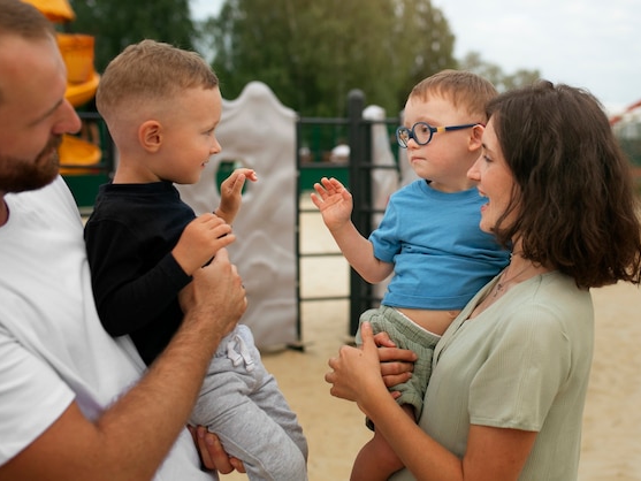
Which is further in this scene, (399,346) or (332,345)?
(332,345)

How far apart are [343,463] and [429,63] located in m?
37.6

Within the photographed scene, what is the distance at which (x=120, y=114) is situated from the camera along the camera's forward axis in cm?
174

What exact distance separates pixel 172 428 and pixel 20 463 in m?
0.29

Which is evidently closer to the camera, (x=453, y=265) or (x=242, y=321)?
(x=453, y=265)

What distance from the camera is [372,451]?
188 cm

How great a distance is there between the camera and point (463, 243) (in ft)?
6.71

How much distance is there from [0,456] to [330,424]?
14.3 ft

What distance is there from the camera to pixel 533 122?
5.15ft

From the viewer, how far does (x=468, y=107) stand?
2.02m

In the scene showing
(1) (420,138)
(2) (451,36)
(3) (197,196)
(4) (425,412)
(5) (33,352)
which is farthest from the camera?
(2) (451,36)

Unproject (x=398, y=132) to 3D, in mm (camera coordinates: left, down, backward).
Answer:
(-227, -312, -2114)

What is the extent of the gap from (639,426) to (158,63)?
198 inches

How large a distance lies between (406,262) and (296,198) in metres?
4.95

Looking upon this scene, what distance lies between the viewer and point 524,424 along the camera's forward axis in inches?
57.7

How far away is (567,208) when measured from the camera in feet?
5.07

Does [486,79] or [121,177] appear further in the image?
[486,79]

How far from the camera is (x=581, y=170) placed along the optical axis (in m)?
1.53

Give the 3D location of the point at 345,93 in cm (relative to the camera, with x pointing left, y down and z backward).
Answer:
(-107, -619, -3080)

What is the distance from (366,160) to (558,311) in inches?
227

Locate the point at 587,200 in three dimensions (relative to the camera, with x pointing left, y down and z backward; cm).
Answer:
(-56, -8, -153)

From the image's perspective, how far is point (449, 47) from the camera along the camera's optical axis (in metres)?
40.1

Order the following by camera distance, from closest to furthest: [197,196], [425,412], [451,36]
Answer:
1. [425,412]
2. [197,196]
3. [451,36]
